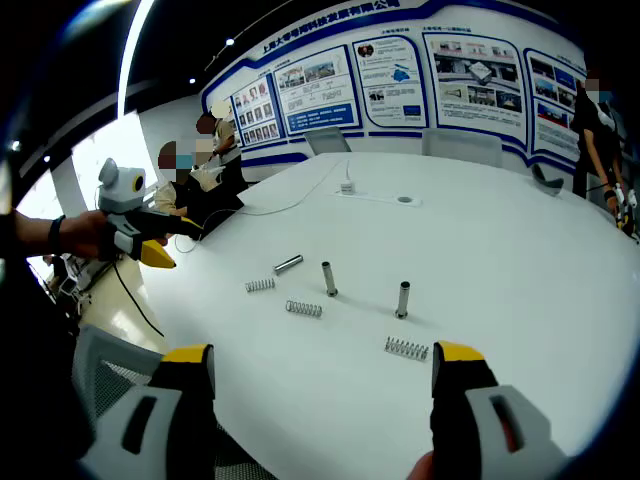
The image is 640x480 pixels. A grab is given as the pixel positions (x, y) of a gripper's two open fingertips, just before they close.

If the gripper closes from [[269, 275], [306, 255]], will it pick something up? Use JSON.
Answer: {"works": true}

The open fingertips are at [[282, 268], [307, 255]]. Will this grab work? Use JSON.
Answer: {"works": false, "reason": "finger_hits_object"}

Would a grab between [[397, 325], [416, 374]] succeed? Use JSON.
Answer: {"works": false, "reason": "slips"}

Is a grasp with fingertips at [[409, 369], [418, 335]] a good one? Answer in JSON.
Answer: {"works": true}

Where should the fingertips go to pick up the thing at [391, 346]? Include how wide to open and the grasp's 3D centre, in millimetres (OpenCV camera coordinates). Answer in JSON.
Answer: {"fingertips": [[378, 341], [434, 354]], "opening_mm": 70, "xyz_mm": [95, 117, 209]}

